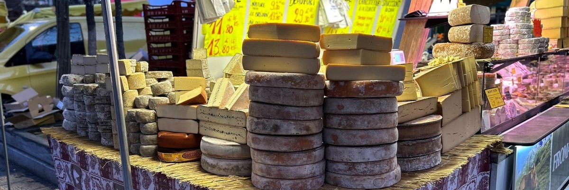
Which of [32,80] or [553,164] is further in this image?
[32,80]

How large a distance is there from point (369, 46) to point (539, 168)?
2440 mm

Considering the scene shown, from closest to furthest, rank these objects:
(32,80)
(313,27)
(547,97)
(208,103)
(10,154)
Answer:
(313,27)
(208,103)
(547,97)
(10,154)
(32,80)

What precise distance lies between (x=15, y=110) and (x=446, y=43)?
6.26 meters

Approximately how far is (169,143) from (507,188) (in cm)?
244

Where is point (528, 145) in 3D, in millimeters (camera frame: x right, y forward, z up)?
(1726, 3012, -357)

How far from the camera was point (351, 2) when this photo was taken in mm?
6852

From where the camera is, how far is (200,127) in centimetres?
249

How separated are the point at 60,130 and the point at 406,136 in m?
2.72

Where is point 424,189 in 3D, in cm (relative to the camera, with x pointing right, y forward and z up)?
(72, 220, -49)

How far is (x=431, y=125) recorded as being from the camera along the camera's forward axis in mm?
2414

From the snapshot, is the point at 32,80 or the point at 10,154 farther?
the point at 32,80

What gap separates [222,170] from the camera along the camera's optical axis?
2.24 meters

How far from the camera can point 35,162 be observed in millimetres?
5324

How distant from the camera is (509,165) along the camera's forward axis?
3.10 metres

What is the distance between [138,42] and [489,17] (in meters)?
6.68

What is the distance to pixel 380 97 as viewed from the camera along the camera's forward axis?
6.93 feet

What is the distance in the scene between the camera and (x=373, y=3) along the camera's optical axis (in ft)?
24.0

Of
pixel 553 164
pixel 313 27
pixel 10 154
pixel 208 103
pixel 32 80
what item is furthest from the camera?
pixel 32 80

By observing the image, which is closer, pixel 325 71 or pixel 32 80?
pixel 325 71

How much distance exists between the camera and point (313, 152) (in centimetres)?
204

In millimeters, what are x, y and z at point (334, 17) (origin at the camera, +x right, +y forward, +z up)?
(738, 6219, 1132)

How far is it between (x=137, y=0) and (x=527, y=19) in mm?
6811
